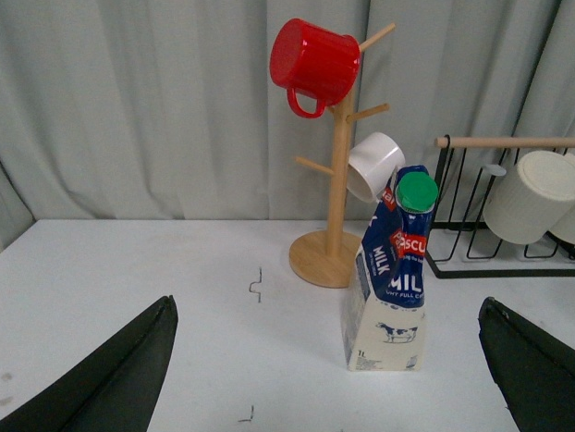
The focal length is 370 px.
(1) Please compute the straight-line distance between the spot at pixel (x=408, y=372) and the wooden mug tree at (x=336, y=179).
A. 23.1cm
B. 14.9cm
C. 9.6cm
D. 35.9cm
Solution: A
(2) Depth comparison between the wooden mug tree at (x=336, y=179) and the milk carton at (x=390, y=290): which is farther?
A. the milk carton
B. the wooden mug tree
Solution: B
(3) For this image, is the camera closer to the spot at pixel (x=314, y=412) or not, when compared with the spot at pixel (x=150, y=8)?
A. Yes
B. No
Solution: A
(4) Depth to the spot at pixel (x=308, y=10), please.
A. 63.4cm
B. 43.8cm
Solution: B
(5) checking depth order, the spot at pixel (x=165, y=194) or the spot at pixel (x=177, y=120) nearer the camera?
A. the spot at pixel (x=165, y=194)
B. the spot at pixel (x=177, y=120)
Solution: B
